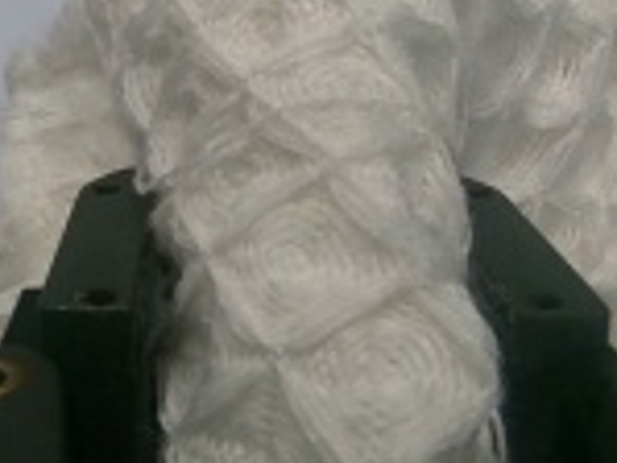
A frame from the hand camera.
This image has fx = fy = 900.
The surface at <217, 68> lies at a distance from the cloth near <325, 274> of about 0.024 m.
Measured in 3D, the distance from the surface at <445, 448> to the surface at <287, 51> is 0.039 m.
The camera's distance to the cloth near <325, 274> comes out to 0.076 m.
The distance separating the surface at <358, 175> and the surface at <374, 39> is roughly 0.016 m.
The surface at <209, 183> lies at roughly 0.082 m from the camera.
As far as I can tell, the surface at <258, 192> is 0.079 m from the camera.
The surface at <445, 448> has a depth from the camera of 0.071 m.
